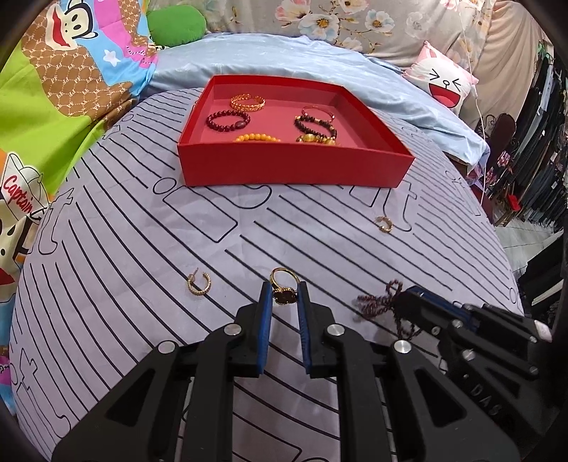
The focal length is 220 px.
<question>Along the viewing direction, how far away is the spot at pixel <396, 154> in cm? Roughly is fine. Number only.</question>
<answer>20</answer>
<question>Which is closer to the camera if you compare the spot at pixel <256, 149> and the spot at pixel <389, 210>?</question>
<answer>spot at pixel <256, 149></answer>
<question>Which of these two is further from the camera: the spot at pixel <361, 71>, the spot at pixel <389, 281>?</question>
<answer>spot at pixel <361, 71></answer>
